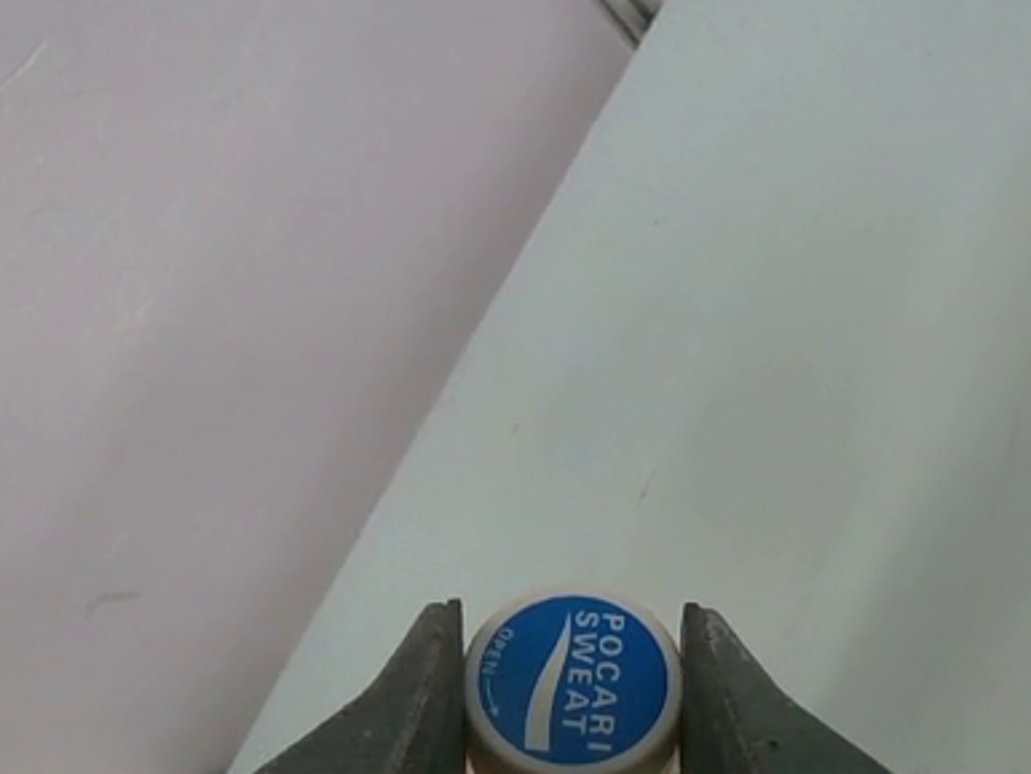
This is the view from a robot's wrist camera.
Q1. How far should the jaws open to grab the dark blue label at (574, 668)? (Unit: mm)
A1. 24 millimetres

